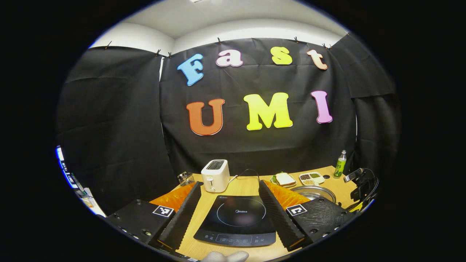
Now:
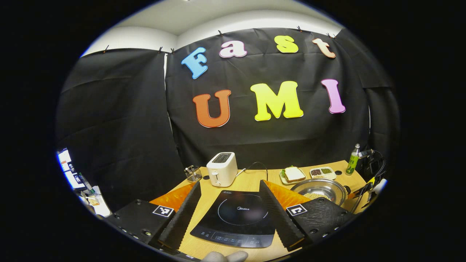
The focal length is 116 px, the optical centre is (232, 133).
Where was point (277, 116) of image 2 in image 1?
[268, 126]
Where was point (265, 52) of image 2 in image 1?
[260, 63]
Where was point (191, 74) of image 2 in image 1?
[186, 80]
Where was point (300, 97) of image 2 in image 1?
[290, 108]
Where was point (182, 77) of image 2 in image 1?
[177, 83]
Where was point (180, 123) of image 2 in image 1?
[172, 129]
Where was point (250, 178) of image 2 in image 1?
[242, 184]
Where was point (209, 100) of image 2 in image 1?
[203, 108]
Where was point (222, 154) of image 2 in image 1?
[215, 162]
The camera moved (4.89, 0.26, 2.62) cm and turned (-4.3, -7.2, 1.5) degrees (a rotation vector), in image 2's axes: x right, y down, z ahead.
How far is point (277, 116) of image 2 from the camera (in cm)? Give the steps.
In image 1: (268, 126)
Lens distortion: small
Without the rotation = (268, 126) rotated by (4.3, 7.2, -1.5) degrees = (285, 115)
Parallax in x = 285 - 277 = 8 px, too small to triangulate
Depth ≈ 74.8 cm
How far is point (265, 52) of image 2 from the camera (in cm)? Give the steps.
In image 1: (260, 63)
Lens distortion: too large to triangulate
Depth ≈ 67.2 cm
